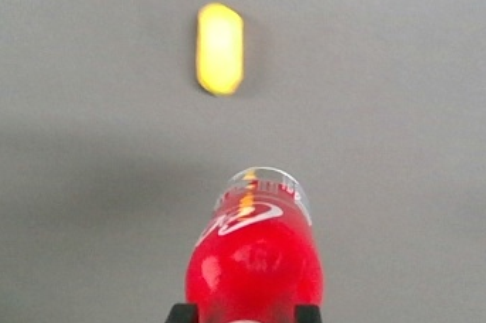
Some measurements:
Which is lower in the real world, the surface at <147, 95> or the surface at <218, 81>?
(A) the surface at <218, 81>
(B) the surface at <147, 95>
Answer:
B
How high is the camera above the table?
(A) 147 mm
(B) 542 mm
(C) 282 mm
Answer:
B
